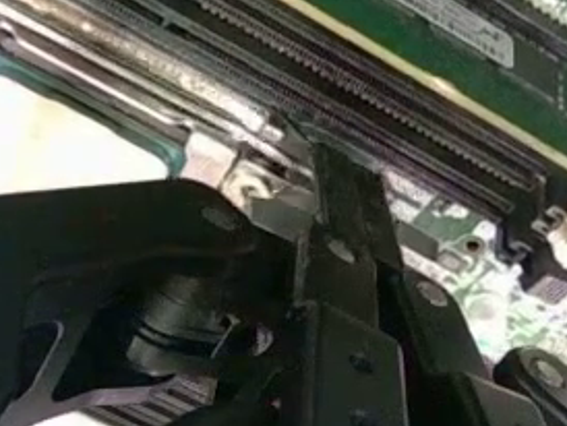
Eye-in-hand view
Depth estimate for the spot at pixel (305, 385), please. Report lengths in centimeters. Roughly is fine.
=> 8 cm
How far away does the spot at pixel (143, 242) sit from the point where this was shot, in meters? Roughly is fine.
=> 0.10 m
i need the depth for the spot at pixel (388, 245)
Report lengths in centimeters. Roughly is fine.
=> 14 cm
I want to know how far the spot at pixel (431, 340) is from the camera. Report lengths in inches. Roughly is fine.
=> 4 in
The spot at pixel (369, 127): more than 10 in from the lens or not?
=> No
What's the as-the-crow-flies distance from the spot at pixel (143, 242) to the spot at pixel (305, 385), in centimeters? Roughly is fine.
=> 3 cm
